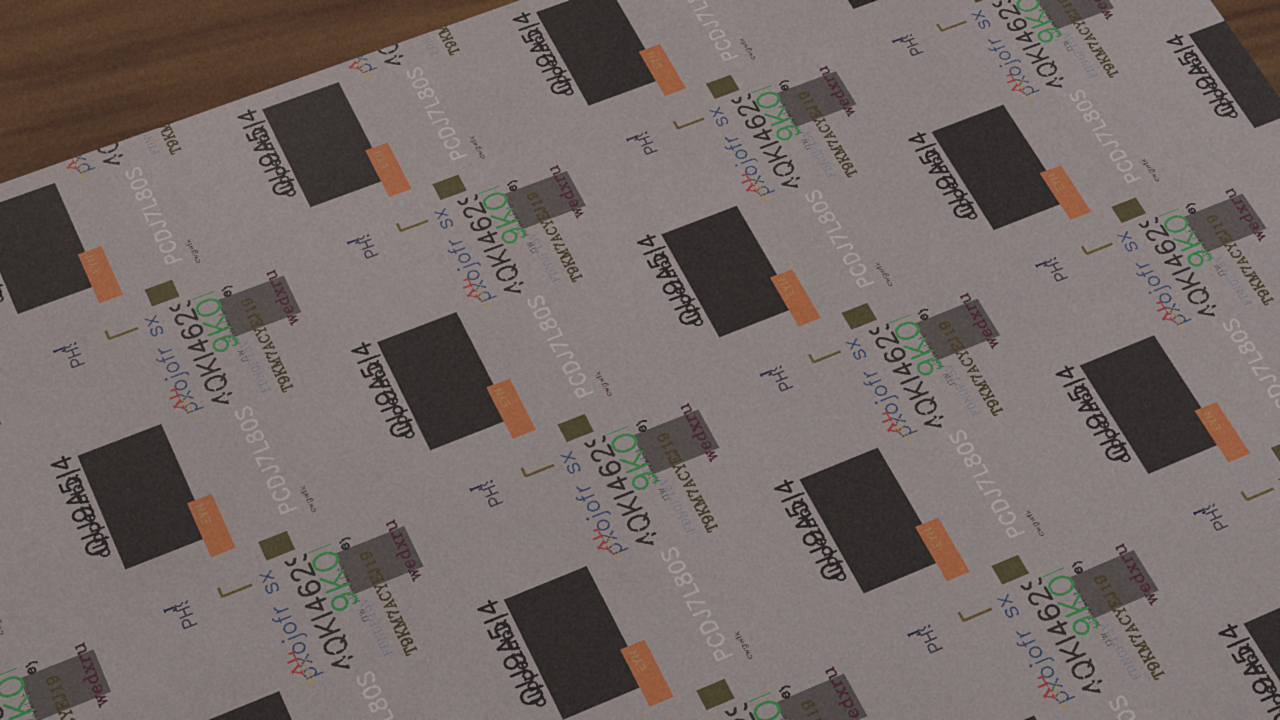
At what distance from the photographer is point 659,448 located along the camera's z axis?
465 millimetres

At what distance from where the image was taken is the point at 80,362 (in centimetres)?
47.1

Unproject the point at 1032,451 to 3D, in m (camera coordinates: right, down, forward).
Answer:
(0.064, 0.015, 0.466)

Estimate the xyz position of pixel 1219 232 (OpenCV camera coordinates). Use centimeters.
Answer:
(9.8, -2.2, 48.9)

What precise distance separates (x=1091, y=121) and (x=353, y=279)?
13.1cm

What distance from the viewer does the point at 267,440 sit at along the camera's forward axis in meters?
0.46

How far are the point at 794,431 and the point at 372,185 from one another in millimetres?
85

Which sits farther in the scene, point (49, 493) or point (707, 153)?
point (707, 153)

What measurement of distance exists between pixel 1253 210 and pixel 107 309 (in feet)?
0.64

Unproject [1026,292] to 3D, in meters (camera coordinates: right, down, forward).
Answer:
(0.065, -0.011, 0.482)

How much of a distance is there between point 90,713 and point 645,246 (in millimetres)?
121

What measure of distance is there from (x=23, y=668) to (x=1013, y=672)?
15.3cm

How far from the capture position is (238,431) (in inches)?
18.30

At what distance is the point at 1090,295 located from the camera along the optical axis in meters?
0.48

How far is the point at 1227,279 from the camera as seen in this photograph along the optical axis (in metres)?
0.48

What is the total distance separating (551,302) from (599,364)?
0.01m

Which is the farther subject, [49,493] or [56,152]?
[56,152]

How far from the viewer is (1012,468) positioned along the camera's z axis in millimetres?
465

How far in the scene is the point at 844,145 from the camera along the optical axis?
1.630 feet

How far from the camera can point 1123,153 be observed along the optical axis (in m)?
0.50

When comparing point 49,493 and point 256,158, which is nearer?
point 49,493
